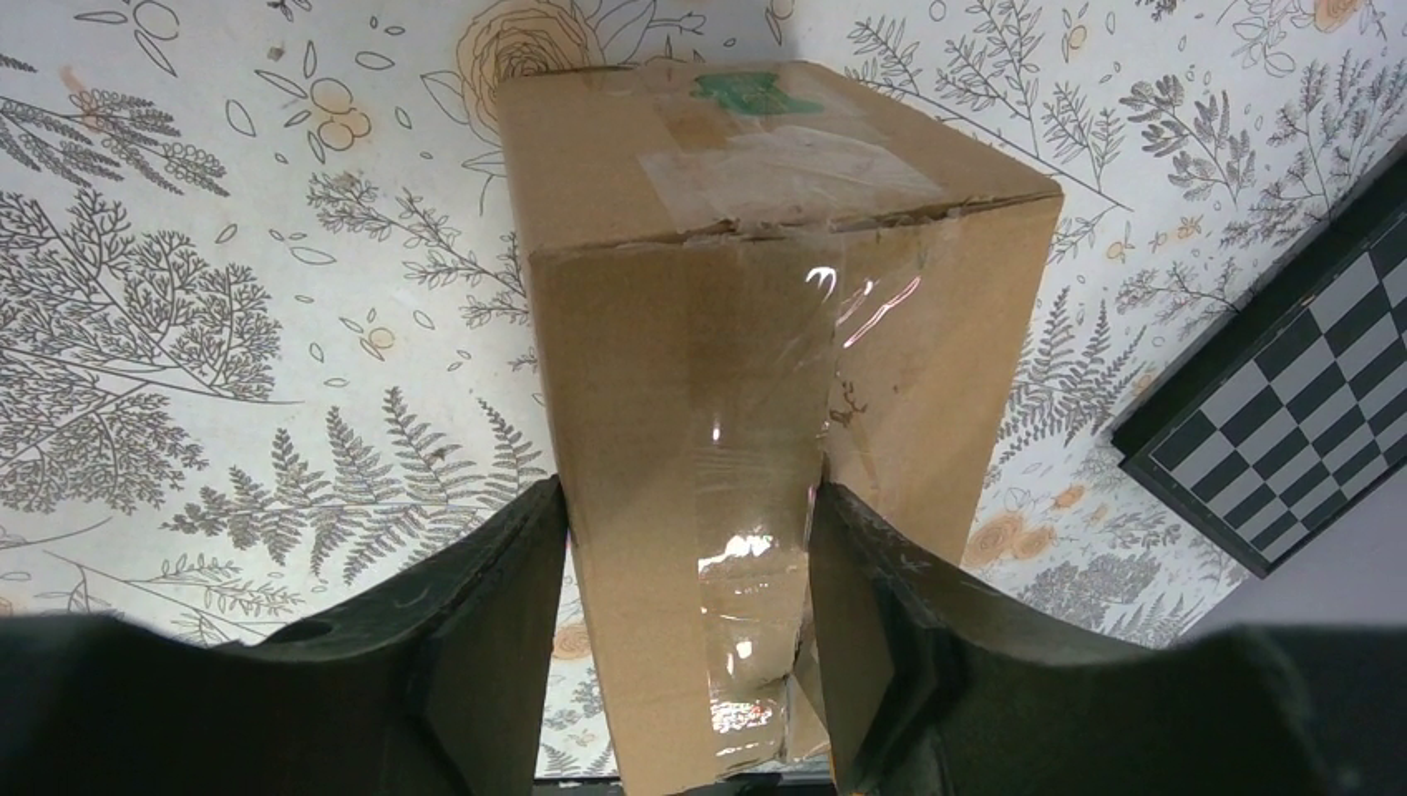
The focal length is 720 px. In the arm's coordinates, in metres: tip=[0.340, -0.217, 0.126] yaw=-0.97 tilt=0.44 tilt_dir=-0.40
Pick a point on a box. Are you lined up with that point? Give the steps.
Box: at (747, 299)
Where the gripper would land: (696, 495)
Offset right in the picture ≈ 0.004 m
Offset up in the picture ≈ 0.050 m
Picture right, in the arm's axes = (cos(yaw), sin(yaw)) = (cos(-0.97), sin(-0.97)) = (0.565, -0.825)
Picture up, in the arm's axes = (-sin(yaw), cos(yaw)) = (0.825, 0.565)
Move = offset right × picture right + offset up × picture up = 0.004 × (0.565, -0.825) + 0.050 × (0.825, 0.565) = (0.044, 0.025) m
Target = tip + move = (0.340, -0.217) + (0.044, 0.025) = (0.384, -0.192) m
Distance to move = √(0.044² + 0.025²) = 0.051 m
Lined up (within 0.02 m)? 0.051 ≥ 0.02, so no
